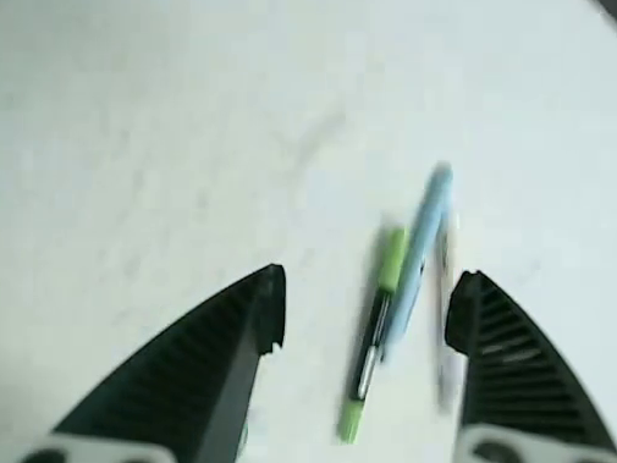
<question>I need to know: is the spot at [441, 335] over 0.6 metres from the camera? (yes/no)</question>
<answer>No.</answer>
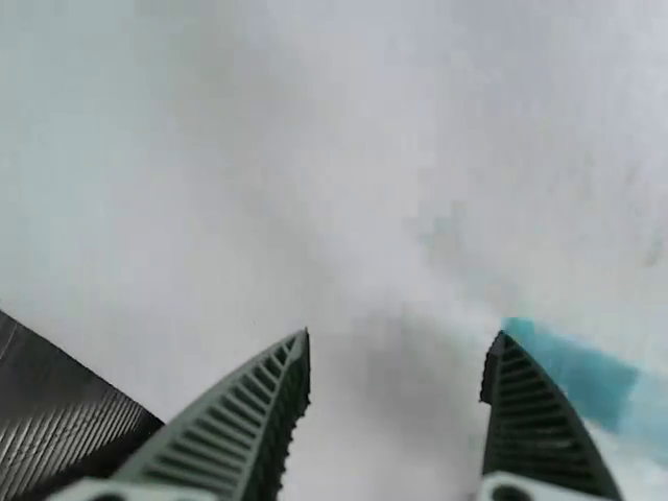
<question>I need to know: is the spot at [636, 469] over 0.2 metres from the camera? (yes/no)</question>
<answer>Yes.</answer>
